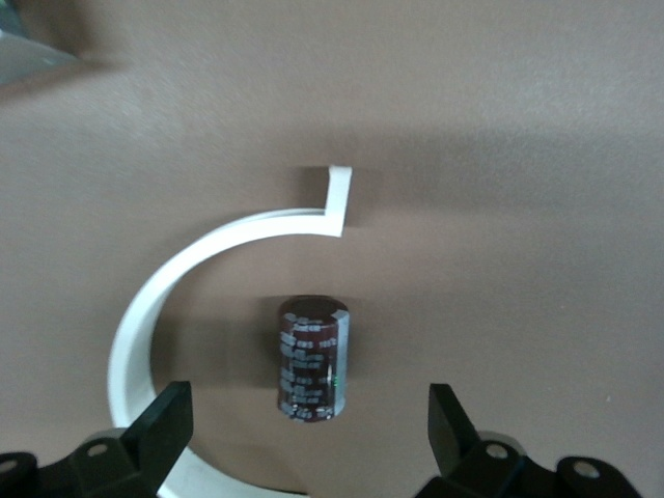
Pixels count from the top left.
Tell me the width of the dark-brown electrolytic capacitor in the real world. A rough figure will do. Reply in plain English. Approximately 3 cm.
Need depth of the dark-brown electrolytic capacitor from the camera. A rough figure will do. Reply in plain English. I'd estimate 16 cm.
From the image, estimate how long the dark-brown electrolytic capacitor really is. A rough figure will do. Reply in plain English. Probably 5 cm.
